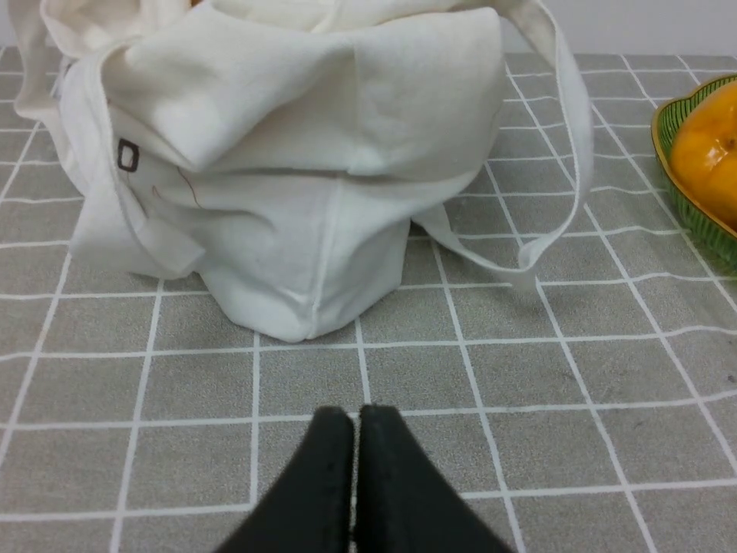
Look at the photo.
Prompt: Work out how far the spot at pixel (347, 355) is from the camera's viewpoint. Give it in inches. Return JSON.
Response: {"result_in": 12.5}

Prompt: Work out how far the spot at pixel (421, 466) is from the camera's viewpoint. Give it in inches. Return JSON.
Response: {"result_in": 3.7}

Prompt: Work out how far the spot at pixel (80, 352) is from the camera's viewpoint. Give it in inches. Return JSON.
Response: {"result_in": 12.1}

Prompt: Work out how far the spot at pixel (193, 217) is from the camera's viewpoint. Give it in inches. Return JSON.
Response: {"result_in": 10.5}

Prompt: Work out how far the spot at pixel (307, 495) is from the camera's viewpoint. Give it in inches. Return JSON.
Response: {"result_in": 3.3}

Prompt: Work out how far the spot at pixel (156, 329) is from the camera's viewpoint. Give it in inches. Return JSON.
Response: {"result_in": 12.6}

